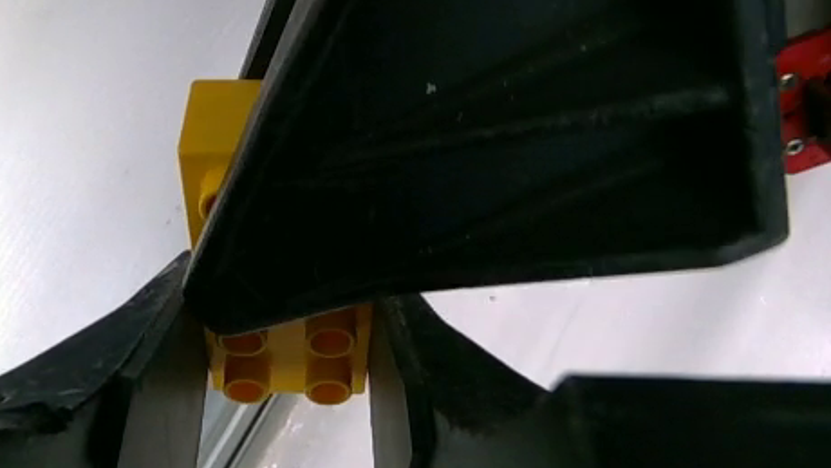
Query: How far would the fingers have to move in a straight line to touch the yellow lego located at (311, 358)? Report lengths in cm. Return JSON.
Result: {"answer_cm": 2}
